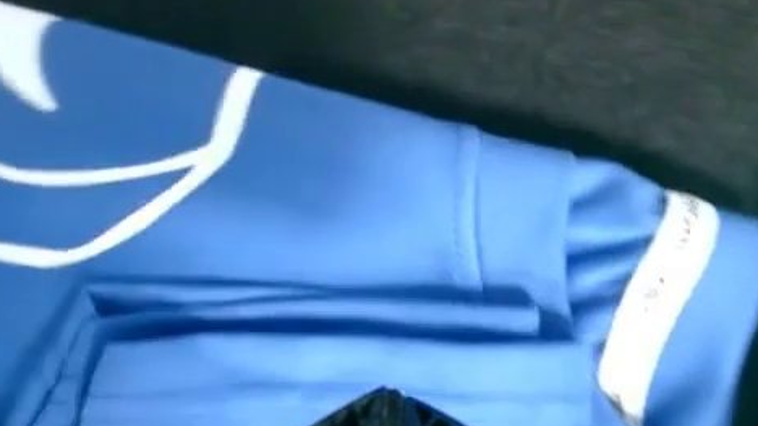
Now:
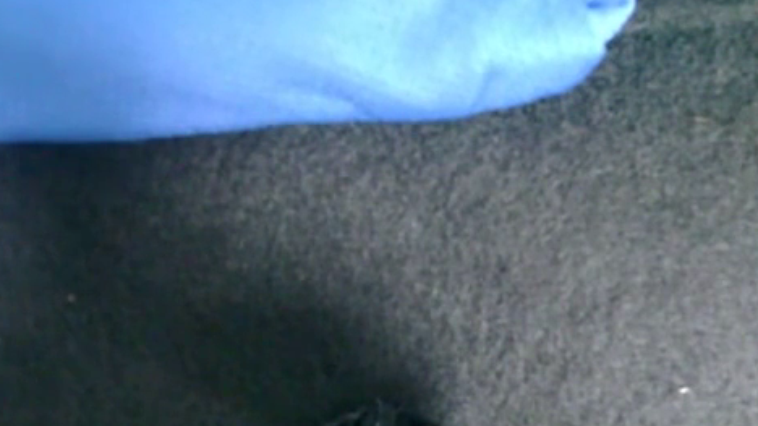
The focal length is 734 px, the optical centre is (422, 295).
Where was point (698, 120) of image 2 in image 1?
out of view
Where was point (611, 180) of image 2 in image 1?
out of view
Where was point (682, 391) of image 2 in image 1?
out of view
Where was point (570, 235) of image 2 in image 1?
out of view
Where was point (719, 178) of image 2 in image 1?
out of view
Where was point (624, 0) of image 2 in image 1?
out of view
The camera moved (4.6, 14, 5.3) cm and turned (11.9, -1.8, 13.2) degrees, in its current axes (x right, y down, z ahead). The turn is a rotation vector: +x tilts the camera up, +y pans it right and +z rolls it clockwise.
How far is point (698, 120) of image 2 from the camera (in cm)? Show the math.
Same point in image 1: out of view, so can't triangulate
Estimated depth ≈ 12.1 cm
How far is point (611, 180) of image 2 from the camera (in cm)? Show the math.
Same point in image 1: out of view, so can't triangulate
Estimated depth ≈ 12.2 cm
